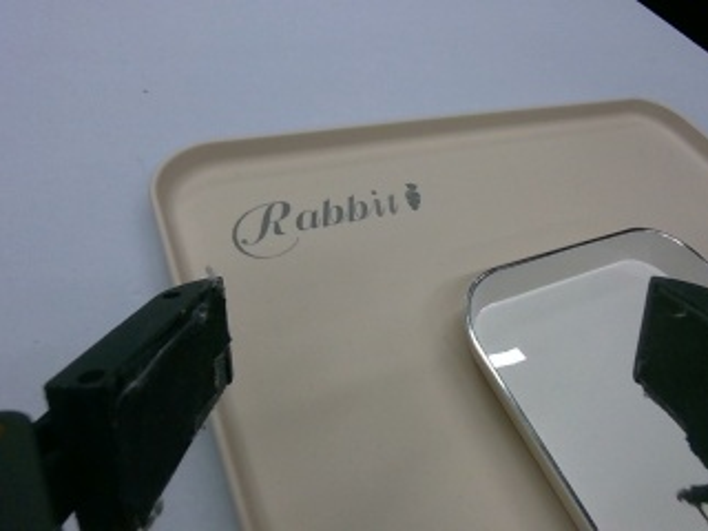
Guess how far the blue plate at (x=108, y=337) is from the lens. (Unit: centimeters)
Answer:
I can't find the blue plate in this picture.
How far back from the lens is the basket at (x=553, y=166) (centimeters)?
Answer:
No basket in view, so I can't say.
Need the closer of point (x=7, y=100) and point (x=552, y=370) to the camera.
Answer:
Point (x=552, y=370)
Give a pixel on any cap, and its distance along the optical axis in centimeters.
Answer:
I'd need a view that shows the cap, and this one doesn't.
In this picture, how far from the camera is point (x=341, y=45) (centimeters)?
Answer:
~34.4 centimeters
